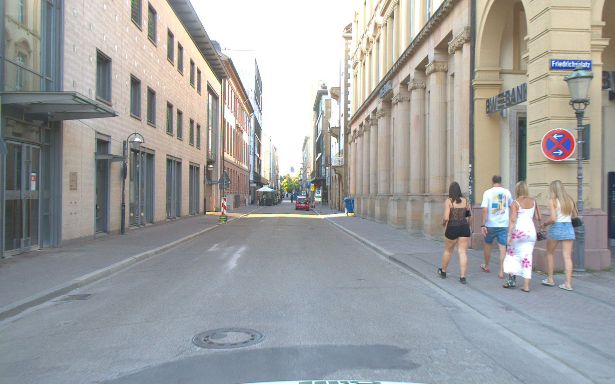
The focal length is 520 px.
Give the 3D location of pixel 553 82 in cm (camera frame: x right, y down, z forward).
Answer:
(472, -198, 1011)

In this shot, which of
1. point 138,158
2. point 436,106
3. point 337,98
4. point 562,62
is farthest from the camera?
point 337,98

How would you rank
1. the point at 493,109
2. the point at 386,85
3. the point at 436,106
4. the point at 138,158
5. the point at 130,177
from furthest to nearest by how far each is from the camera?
1. the point at 386,85
2. the point at 138,158
3. the point at 130,177
4. the point at 436,106
5. the point at 493,109

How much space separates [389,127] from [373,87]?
511 centimetres

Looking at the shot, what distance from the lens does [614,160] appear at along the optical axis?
47.4ft

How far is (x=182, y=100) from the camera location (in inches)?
1184

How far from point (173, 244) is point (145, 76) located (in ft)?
29.9

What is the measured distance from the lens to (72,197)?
1505cm

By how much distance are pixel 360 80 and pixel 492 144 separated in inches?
979

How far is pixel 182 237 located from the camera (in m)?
18.4

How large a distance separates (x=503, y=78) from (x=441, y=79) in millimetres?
4316

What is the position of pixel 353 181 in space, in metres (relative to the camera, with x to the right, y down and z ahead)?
(3.29, -0.57, 41.52)

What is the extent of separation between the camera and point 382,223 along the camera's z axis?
85.2ft

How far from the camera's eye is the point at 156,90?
24.2 metres

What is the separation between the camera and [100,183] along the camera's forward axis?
58.5 feet

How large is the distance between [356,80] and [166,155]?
19.5 m

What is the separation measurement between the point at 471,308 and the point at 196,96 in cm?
3045

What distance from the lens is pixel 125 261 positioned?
38.7ft

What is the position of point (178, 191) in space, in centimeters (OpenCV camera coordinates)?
(-777, 16, 2988)

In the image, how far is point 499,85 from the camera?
14.0 metres

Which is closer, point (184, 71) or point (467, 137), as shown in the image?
point (467, 137)

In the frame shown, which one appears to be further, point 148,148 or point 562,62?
point 148,148

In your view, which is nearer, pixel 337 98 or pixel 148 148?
pixel 148 148
